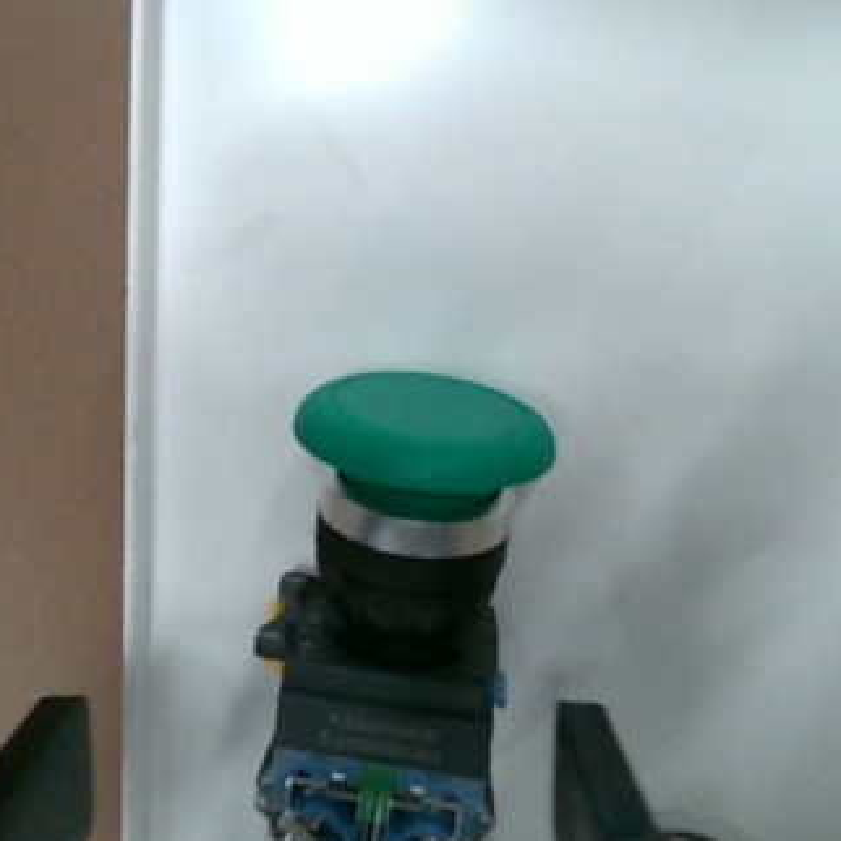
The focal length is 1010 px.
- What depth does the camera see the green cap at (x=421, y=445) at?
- About 17 centimeters from the camera.
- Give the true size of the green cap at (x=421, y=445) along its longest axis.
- Roughly 4 centimeters.
